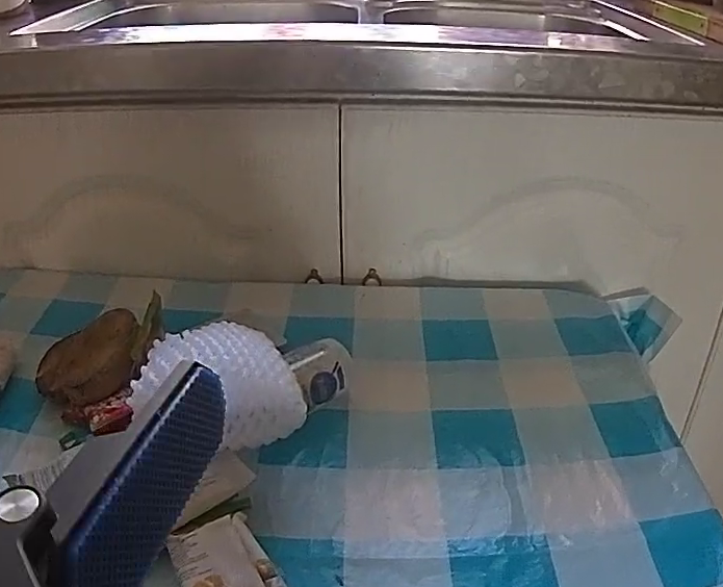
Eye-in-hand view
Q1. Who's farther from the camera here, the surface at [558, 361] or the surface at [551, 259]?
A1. I think the surface at [551, 259].

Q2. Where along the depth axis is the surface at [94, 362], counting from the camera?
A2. I'd estimate 15.6 inches.

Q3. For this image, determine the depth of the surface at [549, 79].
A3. Estimated at 18.4 inches.

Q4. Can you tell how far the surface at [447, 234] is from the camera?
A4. Somewhere near 22.3 inches.

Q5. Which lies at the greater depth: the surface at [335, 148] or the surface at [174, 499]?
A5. The surface at [335, 148], I'd say.

